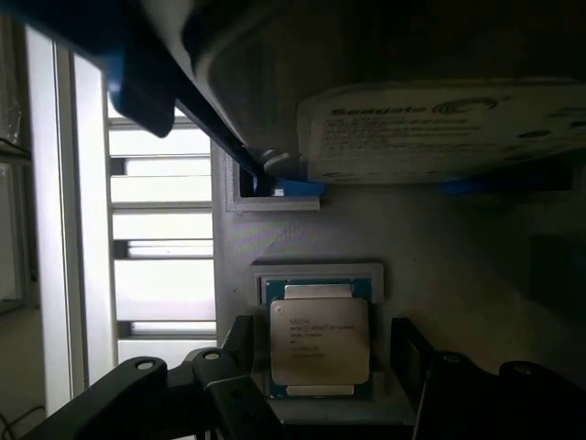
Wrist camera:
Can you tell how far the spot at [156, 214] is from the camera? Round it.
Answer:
17 cm
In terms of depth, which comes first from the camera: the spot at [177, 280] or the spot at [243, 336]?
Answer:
The spot at [243, 336]
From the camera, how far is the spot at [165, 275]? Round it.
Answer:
18 cm
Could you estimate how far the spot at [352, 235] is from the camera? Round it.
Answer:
16 cm
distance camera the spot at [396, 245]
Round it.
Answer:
16 cm
